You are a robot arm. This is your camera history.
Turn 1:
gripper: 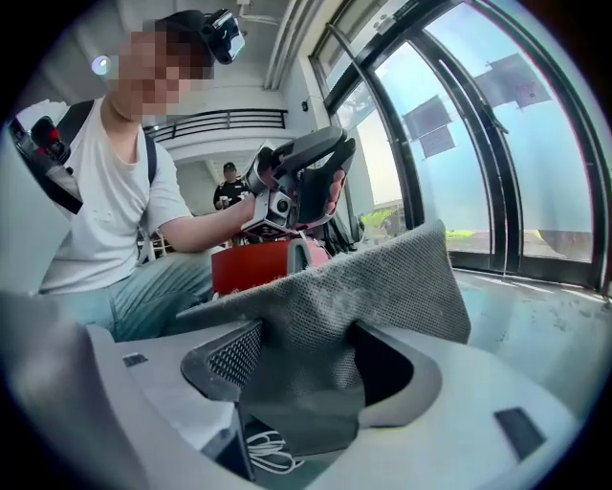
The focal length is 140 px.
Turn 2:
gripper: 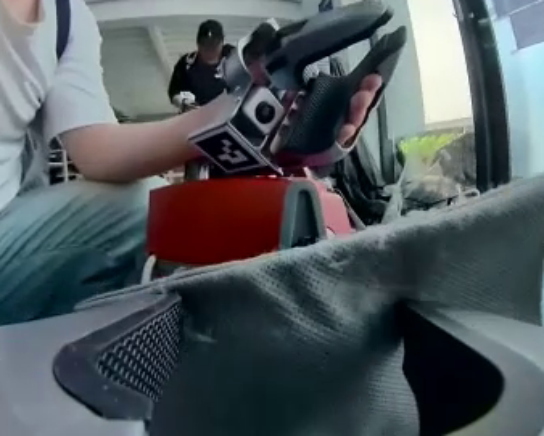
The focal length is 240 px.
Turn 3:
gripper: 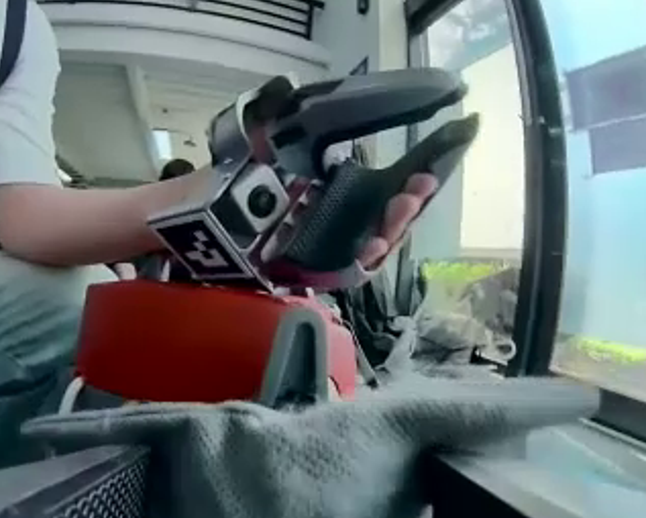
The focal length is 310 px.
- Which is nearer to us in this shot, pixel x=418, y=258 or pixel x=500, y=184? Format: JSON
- {"value": "pixel x=500, y=184"}
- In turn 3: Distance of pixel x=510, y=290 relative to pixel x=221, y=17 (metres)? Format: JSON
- {"value_m": 3.173}
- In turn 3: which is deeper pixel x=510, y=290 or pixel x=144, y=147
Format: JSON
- {"value": "pixel x=144, y=147"}
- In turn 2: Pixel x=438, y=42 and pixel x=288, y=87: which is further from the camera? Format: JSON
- {"value": "pixel x=438, y=42"}
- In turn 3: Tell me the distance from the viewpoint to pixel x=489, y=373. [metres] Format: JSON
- {"value_m": 1.204}
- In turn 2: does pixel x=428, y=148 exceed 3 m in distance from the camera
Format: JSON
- {"value": false}
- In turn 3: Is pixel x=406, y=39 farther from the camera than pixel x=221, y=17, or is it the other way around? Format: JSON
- {"value": "pixel x=221, y=17"}
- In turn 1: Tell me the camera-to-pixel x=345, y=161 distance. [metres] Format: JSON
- {"value_m": 0.150}
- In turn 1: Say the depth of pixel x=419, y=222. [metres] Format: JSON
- {"value_m": 1.127}
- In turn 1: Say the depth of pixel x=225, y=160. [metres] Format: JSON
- {"value_m": 2.546}
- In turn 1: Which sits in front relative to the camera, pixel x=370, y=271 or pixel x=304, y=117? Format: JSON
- {"value": "pixel x=370, y=271"}
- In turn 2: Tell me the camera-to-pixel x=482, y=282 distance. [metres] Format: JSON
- {"value_m": 0.076}
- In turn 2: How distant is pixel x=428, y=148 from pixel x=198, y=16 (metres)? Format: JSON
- {"value_m": 2.709}
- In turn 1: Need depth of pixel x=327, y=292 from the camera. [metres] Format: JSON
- {"value_m": 0.098}
